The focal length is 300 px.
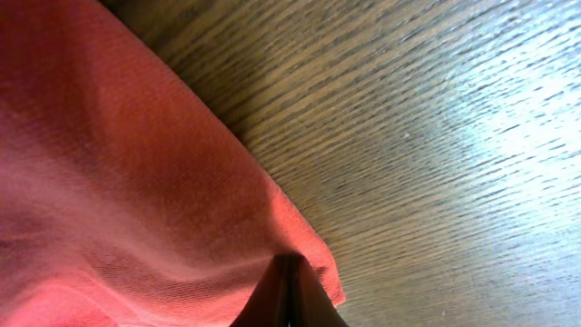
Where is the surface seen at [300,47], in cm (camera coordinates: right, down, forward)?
(0.3, -2.5, 6.4)

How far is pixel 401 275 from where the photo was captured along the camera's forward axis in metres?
0.10

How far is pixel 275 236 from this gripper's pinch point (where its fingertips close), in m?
0.01

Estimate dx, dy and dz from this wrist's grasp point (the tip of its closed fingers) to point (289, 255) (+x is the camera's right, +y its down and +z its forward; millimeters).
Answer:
(1, -6, -3)

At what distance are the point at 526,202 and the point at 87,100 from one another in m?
0.12

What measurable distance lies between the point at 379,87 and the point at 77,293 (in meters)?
0.14

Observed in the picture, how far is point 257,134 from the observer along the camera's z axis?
0.249 ft

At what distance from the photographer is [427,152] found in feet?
0.25

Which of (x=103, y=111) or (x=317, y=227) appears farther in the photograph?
(x=317, y=227)

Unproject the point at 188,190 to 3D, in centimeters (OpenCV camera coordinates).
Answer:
(-2.7, 0.8, 8.1)

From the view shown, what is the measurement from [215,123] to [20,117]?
0.146 feet

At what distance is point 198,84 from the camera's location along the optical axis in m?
0.07

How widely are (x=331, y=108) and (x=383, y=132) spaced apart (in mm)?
15

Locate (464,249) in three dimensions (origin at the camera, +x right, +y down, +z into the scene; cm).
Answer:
(5.7, 2.8, 9.5)

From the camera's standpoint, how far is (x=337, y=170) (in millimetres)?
81

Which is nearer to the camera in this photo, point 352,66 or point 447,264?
point 352,66

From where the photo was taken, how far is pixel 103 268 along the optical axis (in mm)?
103

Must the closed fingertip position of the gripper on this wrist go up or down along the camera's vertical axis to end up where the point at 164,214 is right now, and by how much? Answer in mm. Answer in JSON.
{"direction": "up", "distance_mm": 20}

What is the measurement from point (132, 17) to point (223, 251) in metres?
0.07

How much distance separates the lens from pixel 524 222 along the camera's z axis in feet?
0.28

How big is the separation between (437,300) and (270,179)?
0.08m

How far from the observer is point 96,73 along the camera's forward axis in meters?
0.06

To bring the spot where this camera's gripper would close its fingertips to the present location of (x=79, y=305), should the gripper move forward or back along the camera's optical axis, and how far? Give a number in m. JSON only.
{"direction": "forward", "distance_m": 0.026}

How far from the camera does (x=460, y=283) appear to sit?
105 mm

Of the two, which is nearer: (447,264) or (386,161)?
(386,161)
